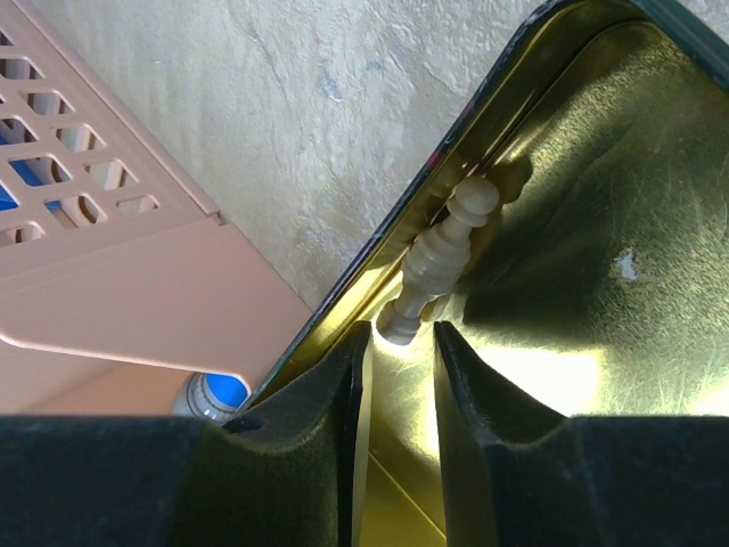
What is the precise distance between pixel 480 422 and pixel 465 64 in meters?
0.10

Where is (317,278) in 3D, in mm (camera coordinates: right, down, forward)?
(-17, 2, 190)

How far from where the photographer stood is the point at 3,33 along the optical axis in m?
0.22

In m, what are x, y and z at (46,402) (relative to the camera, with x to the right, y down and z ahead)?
(-0.125, 0.051, 0.205)

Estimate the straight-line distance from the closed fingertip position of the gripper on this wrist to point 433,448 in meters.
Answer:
0.06

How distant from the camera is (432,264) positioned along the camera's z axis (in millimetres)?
134

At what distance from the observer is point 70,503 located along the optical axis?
0.03 m

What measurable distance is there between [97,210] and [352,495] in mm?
144

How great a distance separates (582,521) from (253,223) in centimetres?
18.0

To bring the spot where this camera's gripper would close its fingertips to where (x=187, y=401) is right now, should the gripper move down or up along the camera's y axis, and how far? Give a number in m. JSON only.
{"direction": "down", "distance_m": 0.036}

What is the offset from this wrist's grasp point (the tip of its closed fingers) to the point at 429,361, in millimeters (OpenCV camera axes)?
(11, 12, 19)

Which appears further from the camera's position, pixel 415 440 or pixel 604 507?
pixel 415 440

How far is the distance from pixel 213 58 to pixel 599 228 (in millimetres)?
145

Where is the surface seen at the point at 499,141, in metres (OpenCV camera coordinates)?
(0.036, -0.035, 0.128)

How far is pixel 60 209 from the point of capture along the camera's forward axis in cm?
18.2

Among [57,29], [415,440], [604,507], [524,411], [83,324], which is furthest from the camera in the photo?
[57,29]

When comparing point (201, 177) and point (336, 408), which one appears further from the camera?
point (201, 177)

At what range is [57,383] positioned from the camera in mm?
199

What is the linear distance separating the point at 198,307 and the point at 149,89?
9.7 centimetres

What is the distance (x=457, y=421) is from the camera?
8.6 centimetres

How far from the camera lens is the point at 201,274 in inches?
7.25

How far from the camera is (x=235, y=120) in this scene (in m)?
0.19

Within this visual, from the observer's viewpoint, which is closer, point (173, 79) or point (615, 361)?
point (615, 361)

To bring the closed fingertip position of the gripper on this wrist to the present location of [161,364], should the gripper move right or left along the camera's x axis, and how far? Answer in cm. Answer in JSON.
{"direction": "left", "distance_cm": 7.3}

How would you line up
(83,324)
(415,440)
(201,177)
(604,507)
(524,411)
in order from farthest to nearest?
(201,177), (415,440), (83,324), (524,411), (604,507)

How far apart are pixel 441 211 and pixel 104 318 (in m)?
0.11

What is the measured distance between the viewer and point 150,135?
0.710 ft
